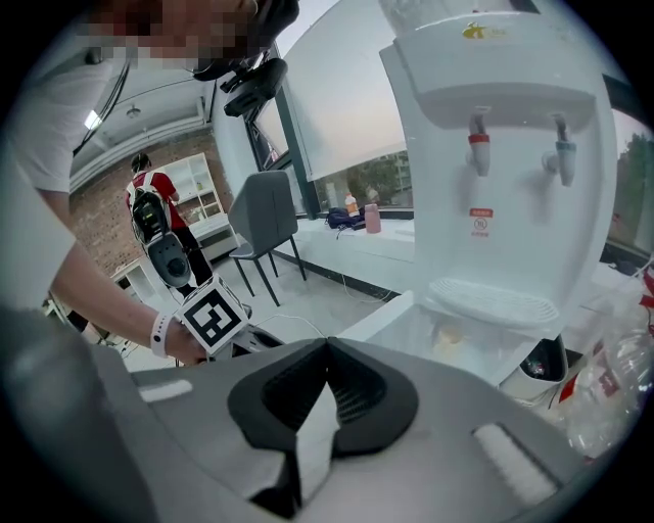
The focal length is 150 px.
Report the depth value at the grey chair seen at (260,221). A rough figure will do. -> 76 centimetres.
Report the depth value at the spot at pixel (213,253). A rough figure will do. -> 253 centimetres.
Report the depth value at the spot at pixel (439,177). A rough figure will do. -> 17 centimetres.
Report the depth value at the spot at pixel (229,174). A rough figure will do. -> 212 centimetres.
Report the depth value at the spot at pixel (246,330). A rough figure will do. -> 20 centimetres.
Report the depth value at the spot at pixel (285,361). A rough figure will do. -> 7 centimetres.
